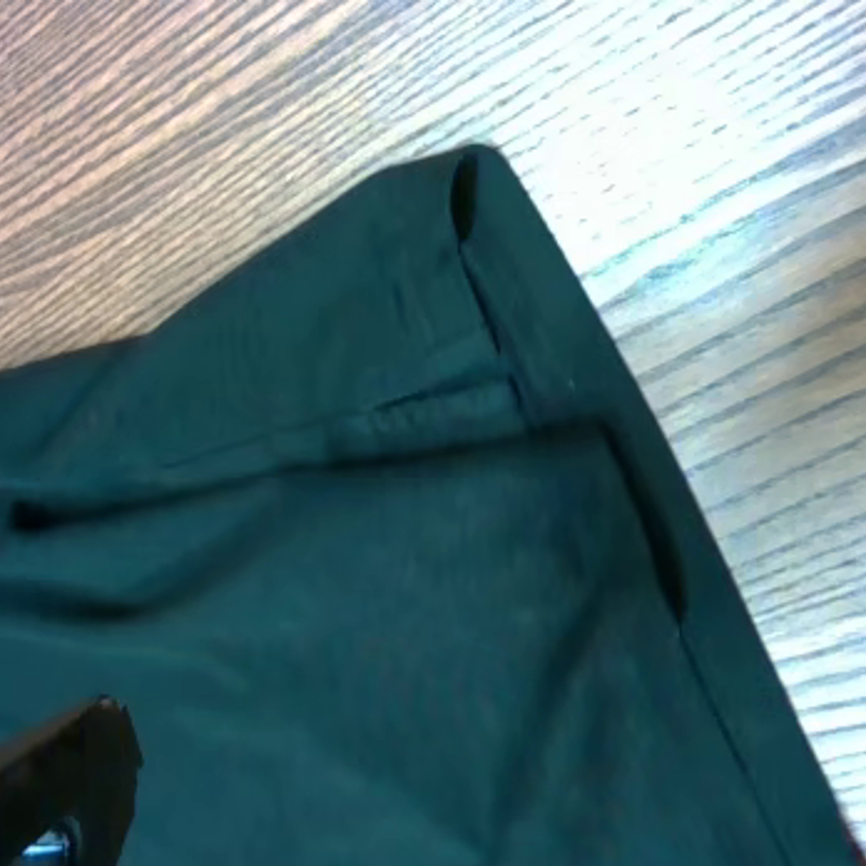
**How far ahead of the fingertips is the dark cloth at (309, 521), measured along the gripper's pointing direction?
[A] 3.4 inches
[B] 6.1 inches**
[B]

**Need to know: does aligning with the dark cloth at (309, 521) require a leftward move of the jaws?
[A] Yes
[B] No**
[A]

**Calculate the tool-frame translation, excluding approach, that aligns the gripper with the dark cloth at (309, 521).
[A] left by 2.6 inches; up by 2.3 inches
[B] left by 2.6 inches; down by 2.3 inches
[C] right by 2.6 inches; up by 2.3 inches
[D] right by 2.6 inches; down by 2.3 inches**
[B]

